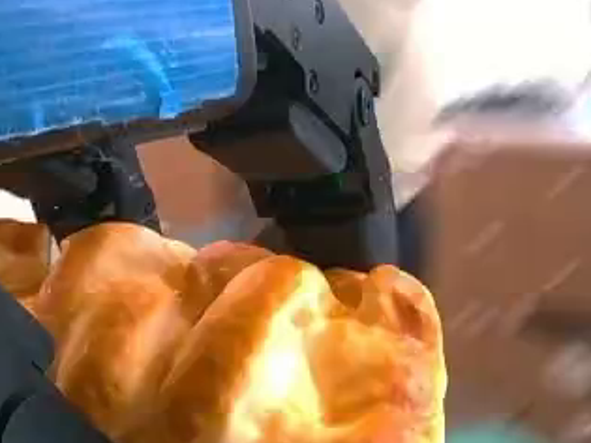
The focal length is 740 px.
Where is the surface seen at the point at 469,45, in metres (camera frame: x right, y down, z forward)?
(0.572, -0.580, 2.503)

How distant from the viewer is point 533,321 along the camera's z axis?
2.31m

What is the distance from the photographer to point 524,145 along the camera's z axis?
229.7 centimetres

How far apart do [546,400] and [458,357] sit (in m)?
0.37

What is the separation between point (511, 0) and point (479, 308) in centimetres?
98.0

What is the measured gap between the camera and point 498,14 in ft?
7.85

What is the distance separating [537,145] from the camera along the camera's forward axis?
2.25 m

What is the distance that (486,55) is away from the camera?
2.46 m

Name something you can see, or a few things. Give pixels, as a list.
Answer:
- bread (235, 402)

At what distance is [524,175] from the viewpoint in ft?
7.55

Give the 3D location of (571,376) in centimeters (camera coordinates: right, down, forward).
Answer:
(80.4, 45.5, 221.6)

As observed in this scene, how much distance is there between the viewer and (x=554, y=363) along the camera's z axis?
7.401ft

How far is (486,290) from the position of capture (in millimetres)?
2445
